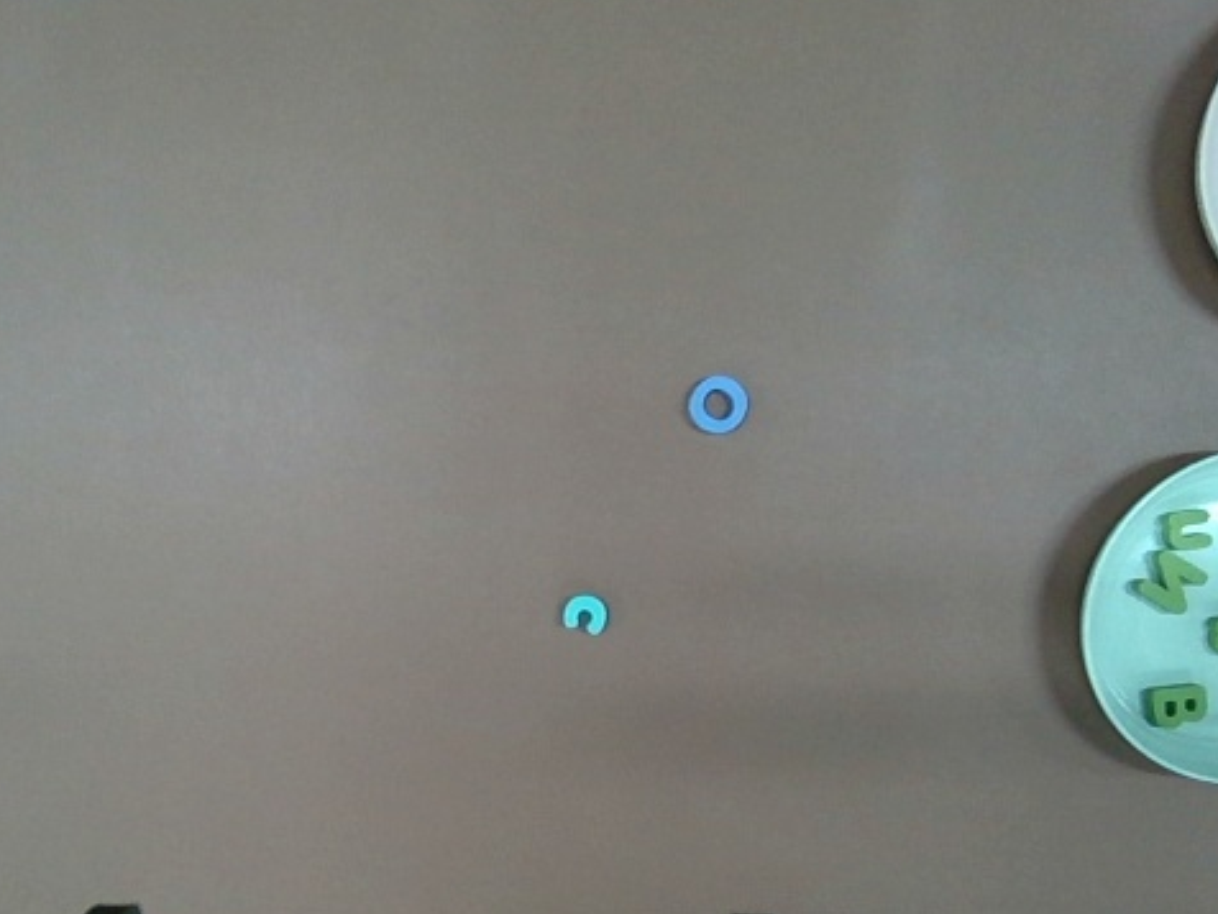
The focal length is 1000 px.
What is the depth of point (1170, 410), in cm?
58.1
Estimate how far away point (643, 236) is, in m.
0.57
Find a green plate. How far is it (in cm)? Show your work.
Location: (1198, 582)
Opposite edges: (1194, 464), (1194, 777)
Span in pixels = 777 − 464 = 313 px
Physical span ≈ 18.6 cm
Depth = focal length × physical span ÷ span in pixels = 1000 × 18.6 ÷ 313 = 59.4 cm
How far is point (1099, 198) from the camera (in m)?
0.57
